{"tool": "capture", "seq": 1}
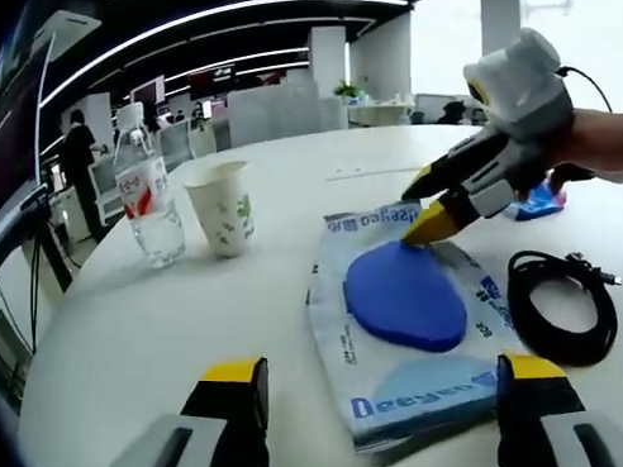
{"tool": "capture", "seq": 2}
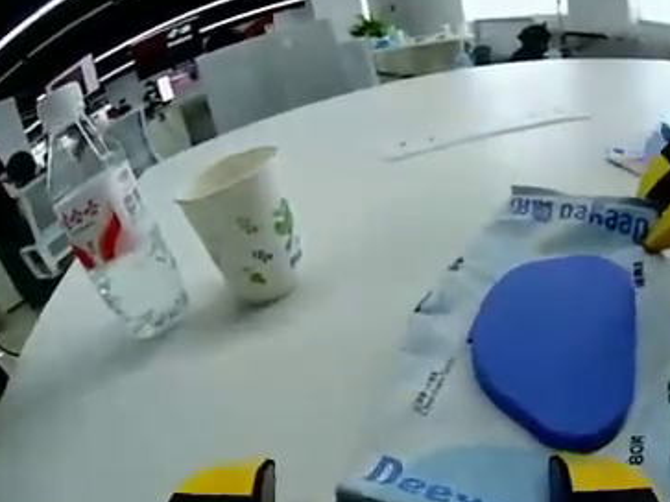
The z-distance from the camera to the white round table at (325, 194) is 36.6 cm.
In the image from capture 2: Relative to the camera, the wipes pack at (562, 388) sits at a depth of 11.9 cm.
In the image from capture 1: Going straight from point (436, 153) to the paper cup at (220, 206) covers 48.7 cm.
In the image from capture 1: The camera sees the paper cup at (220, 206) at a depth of 23.5 cm.
